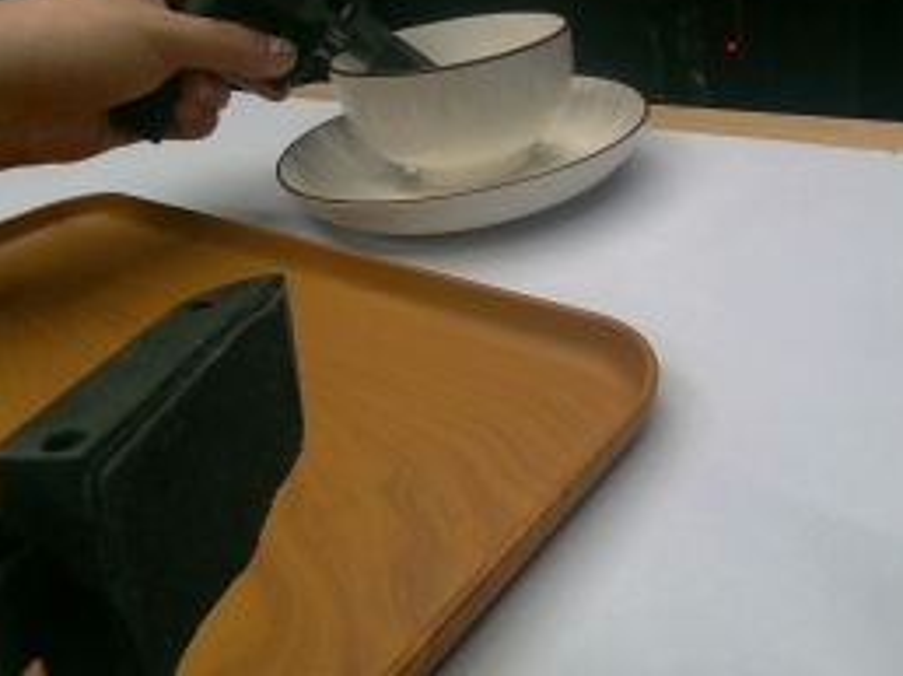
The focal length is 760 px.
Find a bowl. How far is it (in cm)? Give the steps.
Pixel: (460, 89)
Edge pixels: (352, 125), (568, 78)
Apparent size = sqrt((568 - 352)^2 + (125 - 78)^2) = 221 px
Real size ≈ 10.0 cm
Depth = focal length * real size / apparent size = 760 * 10.0 / 221 = 34.4 cm
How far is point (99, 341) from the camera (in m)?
0.284
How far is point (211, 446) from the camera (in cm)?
7.3
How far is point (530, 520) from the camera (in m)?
0.164
